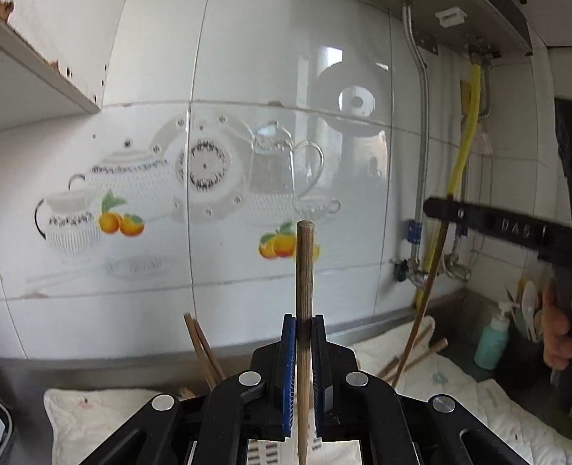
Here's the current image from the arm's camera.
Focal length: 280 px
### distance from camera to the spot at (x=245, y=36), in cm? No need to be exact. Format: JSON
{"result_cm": 33}

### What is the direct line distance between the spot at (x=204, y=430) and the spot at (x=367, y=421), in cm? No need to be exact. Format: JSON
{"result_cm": 4}

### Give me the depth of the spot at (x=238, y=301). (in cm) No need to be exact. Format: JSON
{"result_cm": 41}

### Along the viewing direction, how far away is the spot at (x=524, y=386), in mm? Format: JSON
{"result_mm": 371}

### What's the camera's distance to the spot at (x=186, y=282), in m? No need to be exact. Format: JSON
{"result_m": 0.38}

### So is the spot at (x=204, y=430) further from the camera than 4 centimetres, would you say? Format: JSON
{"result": true}

